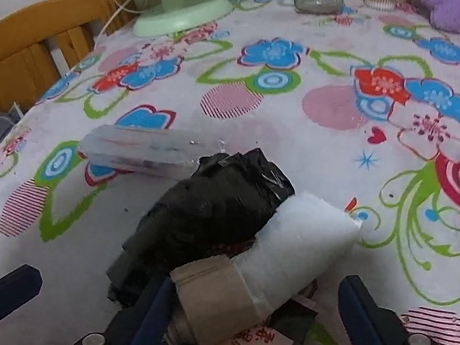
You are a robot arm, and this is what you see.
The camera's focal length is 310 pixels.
Tell me how far into the scene the beige cloth at pixel (x=215, y=297) sits, measured from the camera. 107 mm
Does a 10 mm opening suffice to grasp the beige cloth at pixel (x=215, y=297) across its width? Reply YES or NO. NO
